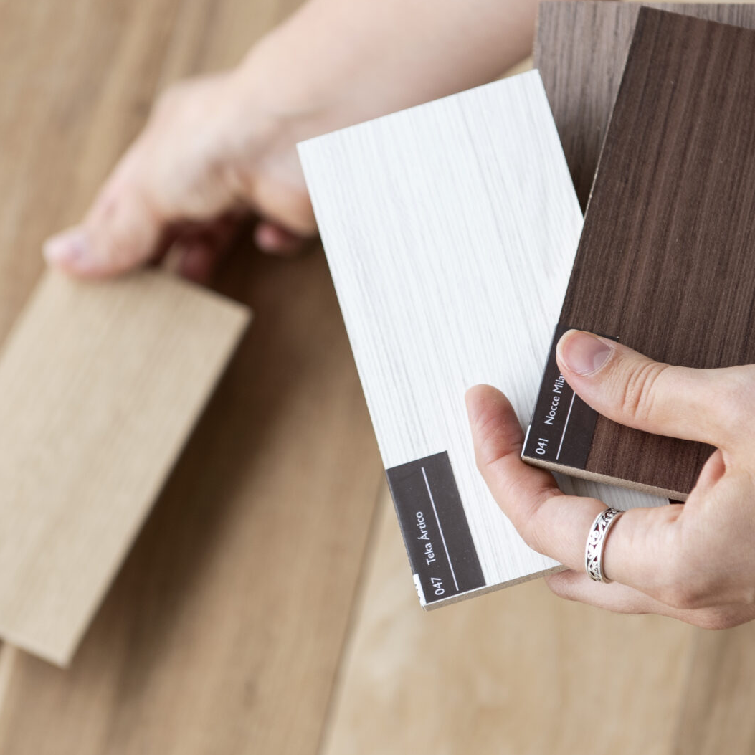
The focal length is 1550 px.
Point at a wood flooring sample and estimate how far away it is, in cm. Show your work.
Pixel: (449, 303)
Endpoints: (445, 98), (459, 597)
Apparent size = √((459 − 445)² + (597 − 98)²) = 499 px
Real size ≈ 14.8 cm
Depth = focal length × real size / apparent size = 1550 × 14.8 / 499 = 46.0 cm
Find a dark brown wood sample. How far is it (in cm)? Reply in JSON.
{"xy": [711, 223], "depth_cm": 43.5}
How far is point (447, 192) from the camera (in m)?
0.461
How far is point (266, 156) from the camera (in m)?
0.603
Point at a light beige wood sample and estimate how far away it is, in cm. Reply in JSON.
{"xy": [72, 450], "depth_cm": 61.0}
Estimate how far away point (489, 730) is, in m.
0.628
